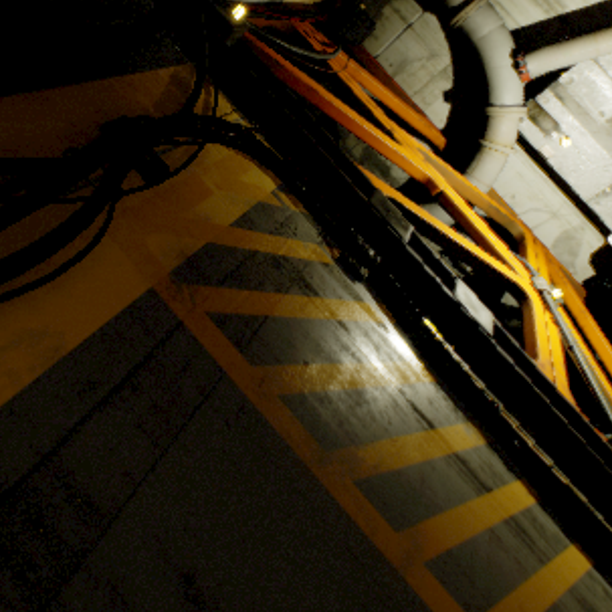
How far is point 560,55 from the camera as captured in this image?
28.1 ft

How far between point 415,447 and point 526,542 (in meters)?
0.90

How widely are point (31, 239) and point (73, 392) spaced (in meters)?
0.63

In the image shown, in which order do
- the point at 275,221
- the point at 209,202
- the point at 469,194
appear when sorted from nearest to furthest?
the point at 209,202
the point at 275,221
the point at 469,194

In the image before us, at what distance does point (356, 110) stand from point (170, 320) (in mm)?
5583

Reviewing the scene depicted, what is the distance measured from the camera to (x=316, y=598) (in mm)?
2521

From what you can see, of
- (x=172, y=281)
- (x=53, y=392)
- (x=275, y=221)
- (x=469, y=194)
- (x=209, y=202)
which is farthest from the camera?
(x=469, y=194)

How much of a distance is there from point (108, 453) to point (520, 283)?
6332 millimetres

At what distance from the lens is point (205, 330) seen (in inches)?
113

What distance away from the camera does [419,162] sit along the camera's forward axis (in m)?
7.71

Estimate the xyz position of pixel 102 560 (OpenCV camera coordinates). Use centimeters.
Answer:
(-60, 72, 193)

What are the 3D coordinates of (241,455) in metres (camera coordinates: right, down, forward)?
(-0.27, 0.56, 2.62)

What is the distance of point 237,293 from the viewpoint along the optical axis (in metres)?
3.21

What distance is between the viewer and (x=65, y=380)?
215 cm

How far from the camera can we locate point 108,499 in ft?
6.72

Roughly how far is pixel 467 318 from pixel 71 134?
3.69 m

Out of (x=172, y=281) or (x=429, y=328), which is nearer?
(x=172, y=281)

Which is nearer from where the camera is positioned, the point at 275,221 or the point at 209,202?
the point at 209,202

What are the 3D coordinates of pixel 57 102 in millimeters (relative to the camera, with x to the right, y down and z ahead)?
(-1224, -1000, 2941)

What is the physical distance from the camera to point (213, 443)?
8.30ft

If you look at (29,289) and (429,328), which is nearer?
(29,289)

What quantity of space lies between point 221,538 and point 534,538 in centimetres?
243

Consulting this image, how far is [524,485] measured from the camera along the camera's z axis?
444cm
